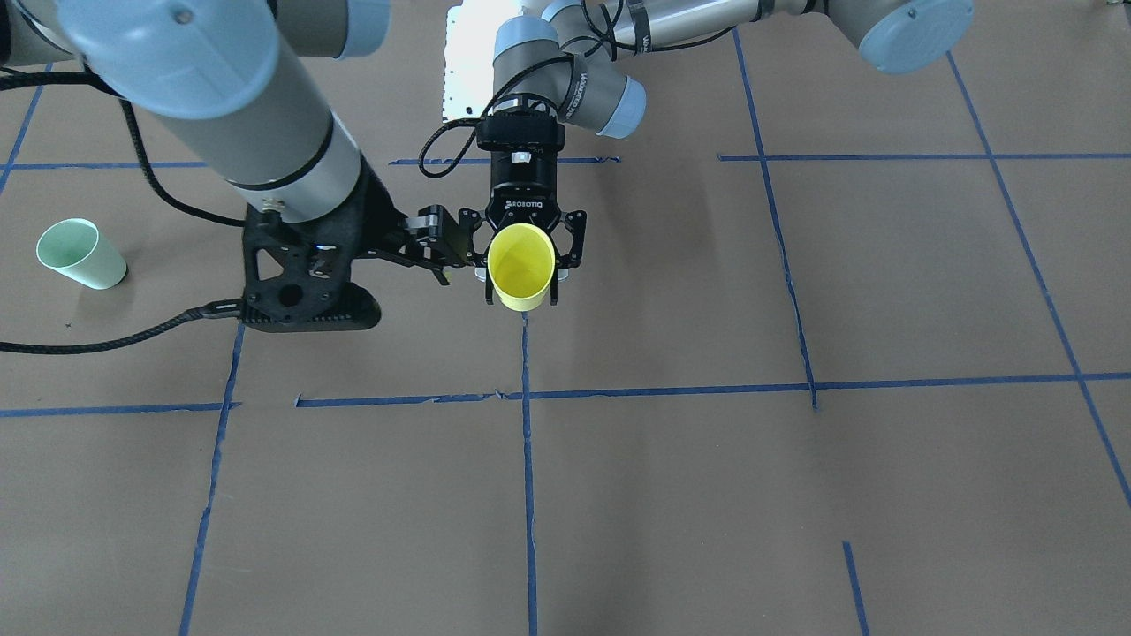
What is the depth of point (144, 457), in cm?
78.2
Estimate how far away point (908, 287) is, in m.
0.929
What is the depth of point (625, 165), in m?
1.004
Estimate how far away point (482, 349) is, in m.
0.857
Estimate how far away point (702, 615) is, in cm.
73.0
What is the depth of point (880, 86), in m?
1.104
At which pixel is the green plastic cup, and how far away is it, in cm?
(76, 247), 83.5 cm
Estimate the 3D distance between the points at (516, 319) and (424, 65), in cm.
51.6
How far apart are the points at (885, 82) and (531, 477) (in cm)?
94.9
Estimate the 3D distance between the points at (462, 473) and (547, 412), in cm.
13.5
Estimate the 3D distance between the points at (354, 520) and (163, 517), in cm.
23.4
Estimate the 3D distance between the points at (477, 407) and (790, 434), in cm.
42.7
